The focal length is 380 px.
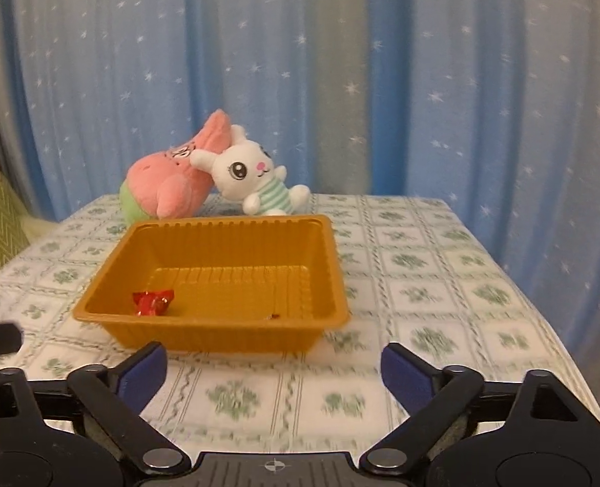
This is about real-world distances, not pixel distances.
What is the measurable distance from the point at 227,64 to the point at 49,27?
748 mm

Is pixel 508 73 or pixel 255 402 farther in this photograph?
pixel 508 73

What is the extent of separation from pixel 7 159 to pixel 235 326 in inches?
55.34

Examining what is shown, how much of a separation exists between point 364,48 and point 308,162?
0.974 feet

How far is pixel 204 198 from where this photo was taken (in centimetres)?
62.3

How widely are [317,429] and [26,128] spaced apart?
146.5cm

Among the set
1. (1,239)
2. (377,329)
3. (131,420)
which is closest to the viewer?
(131,420)

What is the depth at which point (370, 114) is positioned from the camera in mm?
734

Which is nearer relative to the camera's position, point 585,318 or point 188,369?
point 188,369

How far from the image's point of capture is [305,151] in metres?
0.886

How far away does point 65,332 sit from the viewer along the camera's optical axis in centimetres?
38.6

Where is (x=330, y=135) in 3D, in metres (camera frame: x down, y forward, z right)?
(-0.224, 0.778, 0.065)

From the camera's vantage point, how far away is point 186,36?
0.857m

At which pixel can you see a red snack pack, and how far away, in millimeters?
(152, 301), 397 millimeters

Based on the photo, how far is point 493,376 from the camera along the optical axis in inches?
13.20

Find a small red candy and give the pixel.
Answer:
(275, 315)

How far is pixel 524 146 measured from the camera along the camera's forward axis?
0.718 meters

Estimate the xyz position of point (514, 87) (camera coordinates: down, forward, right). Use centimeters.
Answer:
(-34.0, 69.2, 47.2)

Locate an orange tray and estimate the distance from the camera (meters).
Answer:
[332,255], 0.422 meters

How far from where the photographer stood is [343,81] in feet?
2.332
